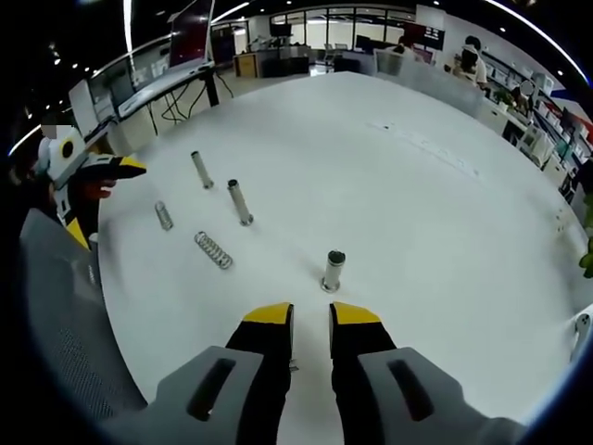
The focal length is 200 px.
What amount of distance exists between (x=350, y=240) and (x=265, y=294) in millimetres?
99

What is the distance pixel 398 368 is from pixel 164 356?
0.648 ft

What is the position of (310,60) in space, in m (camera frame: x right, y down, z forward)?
(0.168, -4.128, 3.918)

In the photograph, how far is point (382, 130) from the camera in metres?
0.357

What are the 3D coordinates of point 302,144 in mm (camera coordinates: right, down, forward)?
(-3, -126, 316)

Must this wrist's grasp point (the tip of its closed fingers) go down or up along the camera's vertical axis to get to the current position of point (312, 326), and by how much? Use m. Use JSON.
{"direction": "down", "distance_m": 0.028}

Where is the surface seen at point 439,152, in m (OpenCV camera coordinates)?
(0.276, -0.135, 0.315)

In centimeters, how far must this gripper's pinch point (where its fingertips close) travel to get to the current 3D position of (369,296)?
6.4

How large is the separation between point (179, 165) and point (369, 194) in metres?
0.327

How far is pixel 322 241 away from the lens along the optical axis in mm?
197

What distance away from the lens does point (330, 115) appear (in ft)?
1.314

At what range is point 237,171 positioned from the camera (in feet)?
0.904

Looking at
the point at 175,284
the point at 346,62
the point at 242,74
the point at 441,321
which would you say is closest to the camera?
the point at 441,321

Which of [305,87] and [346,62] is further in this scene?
[346,62]

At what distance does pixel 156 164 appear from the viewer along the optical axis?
1.037ft

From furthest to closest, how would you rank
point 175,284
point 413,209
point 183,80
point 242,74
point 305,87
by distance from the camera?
1. point 242,74
2. point 305,87
3. point 183,80
4. point 413,209
5. point 175,284

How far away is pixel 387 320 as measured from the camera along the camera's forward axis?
0.143 metres

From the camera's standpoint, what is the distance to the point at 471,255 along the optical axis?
17.4 cm

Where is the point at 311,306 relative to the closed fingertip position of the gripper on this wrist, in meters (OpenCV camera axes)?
(0.002, 0.013, 0.031)

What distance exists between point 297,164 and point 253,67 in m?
4.963

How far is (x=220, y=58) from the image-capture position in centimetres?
371.5

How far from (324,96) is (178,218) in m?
0.507

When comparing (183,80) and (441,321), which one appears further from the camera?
(183,80)

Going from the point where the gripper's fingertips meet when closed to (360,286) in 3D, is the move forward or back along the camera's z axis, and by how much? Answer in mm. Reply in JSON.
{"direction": "forward", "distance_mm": 40}

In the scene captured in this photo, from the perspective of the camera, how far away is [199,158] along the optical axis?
22.0 cm

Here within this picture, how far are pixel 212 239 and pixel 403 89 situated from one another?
3.094 ft

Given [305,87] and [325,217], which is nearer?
[325,217]
